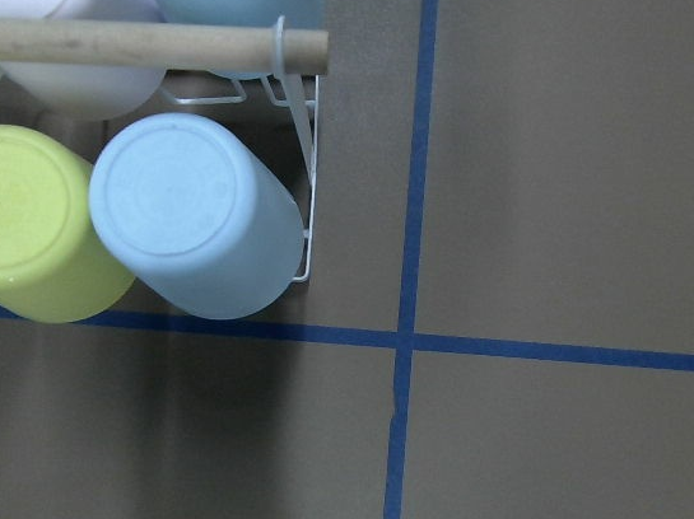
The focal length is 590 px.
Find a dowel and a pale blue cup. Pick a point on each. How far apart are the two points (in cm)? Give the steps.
Dowel: pixel (120, 45), depth ≈ 18.5 cm
Pale blue cup: pixel (191, 214), depth ≈ 19.7 cm
Gap across the image ≈ 5.5 cm
Depth gap = 19.7 − 18.5 = 1.2 cm
Total distance = √(gap across the image² + depth gap²) = √(5.5² + 1.2²) = 5.6 cm
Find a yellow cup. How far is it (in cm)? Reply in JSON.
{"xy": [12, 219], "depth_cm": 19.9}
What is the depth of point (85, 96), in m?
0.25
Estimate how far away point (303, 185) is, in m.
0.35
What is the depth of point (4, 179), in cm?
20.0
